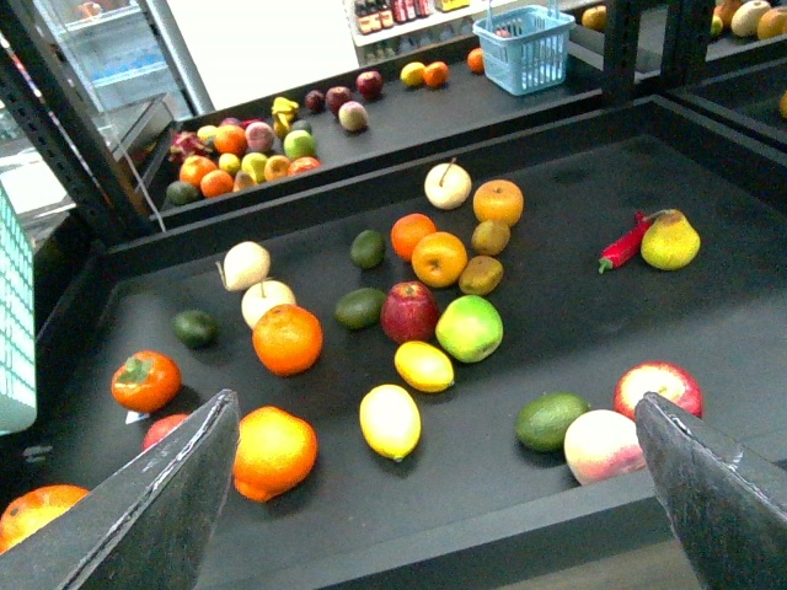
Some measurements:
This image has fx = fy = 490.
The red apple at (410, 310): which way does the red chili have to move to get there, right or left? Return JSON.
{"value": "left"}

To place the red chili at the green apple at (469, 327), which direction across the image would it travel, left or right? Return JSON.
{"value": "left"}

If the black shelf tray at (566, 332) were picked up and set down at the red apple at (410, 310), which way would it have moved across the image: left or right? Return JSON.
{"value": "left"}

If the robot picked up the red apple at (410, 310), which horizontal direction would it need to carry it to reach the pear? Return JSON.
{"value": "right"}

Is the green apple at (469, 327) under 0.2m wide? Return JSON.
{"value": true}

The black shelf tray at (566, 332) remains still. In the picture, must the red chili travel down or up to get to it? Return JSON.
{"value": "down"}

